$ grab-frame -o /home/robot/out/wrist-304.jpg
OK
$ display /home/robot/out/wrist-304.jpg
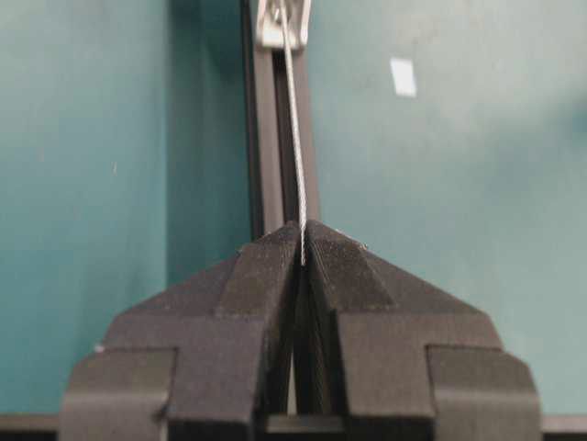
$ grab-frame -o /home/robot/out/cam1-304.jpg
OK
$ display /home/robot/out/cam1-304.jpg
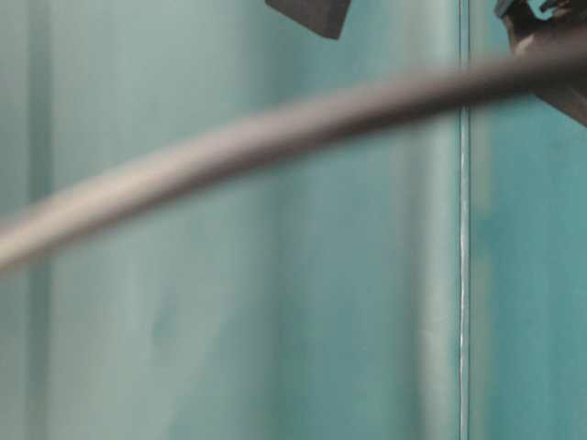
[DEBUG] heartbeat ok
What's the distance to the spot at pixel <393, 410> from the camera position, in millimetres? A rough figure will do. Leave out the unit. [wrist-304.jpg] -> 84
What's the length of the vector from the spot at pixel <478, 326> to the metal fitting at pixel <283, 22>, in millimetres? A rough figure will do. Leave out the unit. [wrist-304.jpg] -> 150
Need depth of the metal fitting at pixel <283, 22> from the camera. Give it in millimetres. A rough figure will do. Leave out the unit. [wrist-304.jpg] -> 210
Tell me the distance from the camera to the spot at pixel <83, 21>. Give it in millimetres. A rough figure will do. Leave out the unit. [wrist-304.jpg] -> 235
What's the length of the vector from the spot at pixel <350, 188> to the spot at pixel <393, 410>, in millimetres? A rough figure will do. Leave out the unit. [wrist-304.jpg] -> 160
